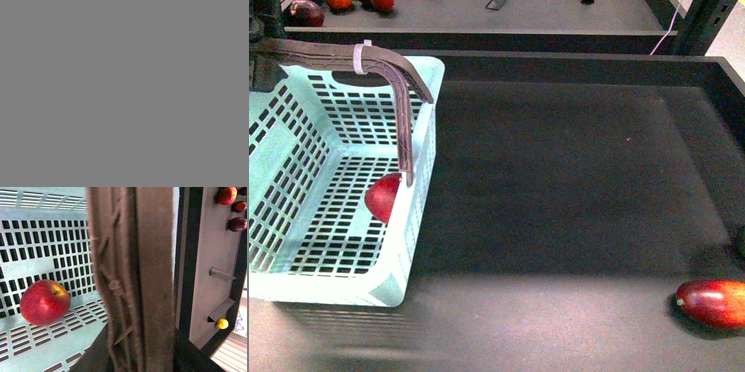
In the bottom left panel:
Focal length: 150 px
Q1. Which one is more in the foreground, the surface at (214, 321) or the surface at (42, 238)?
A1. the surface at (42, 238)

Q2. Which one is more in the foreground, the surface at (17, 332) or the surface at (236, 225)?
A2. the surface at (17, 332)

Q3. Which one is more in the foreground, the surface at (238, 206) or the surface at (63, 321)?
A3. the surface at (63, 321)

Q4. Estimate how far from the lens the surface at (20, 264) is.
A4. about 0.276 m

